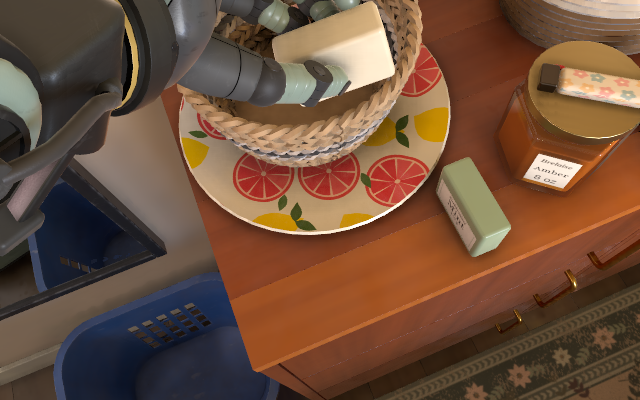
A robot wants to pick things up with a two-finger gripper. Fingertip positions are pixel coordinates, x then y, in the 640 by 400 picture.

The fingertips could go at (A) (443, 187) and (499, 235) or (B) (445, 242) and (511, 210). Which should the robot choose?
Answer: B

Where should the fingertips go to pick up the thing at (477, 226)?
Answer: [[444, 233], [496, 189]]

